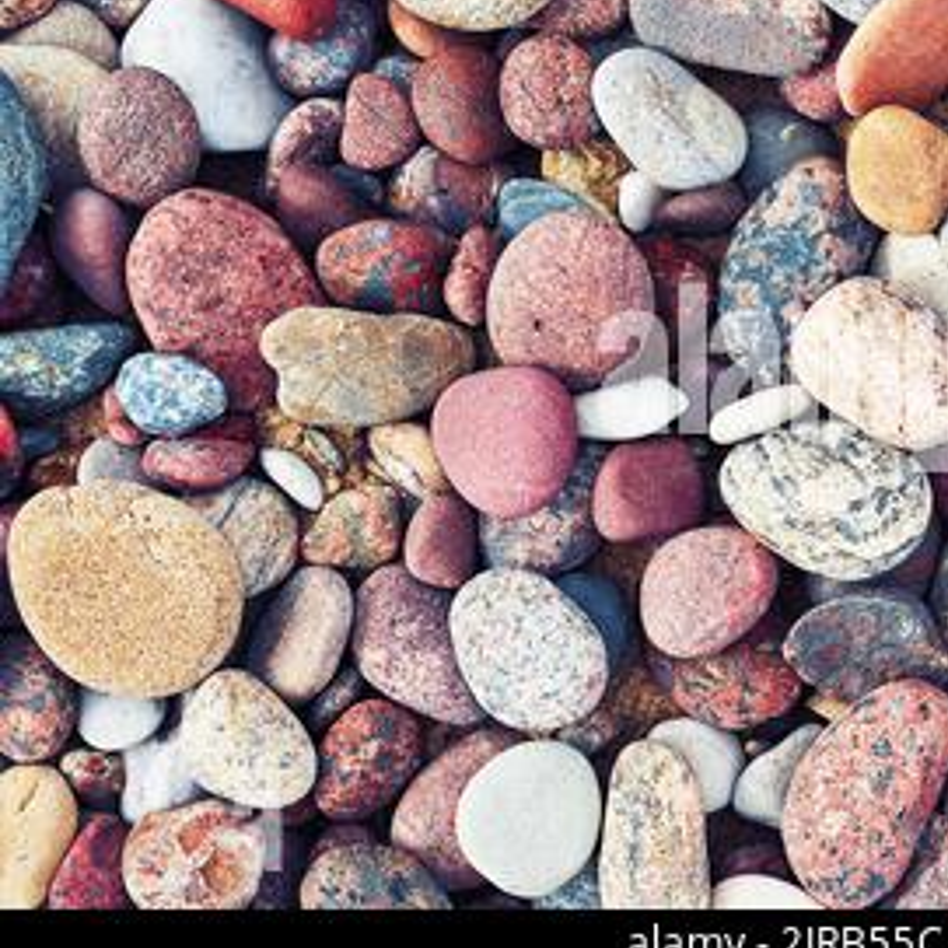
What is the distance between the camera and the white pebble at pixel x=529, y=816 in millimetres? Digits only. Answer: 542
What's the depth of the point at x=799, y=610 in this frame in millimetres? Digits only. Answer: 564
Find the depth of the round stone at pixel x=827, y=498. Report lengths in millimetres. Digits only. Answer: 539
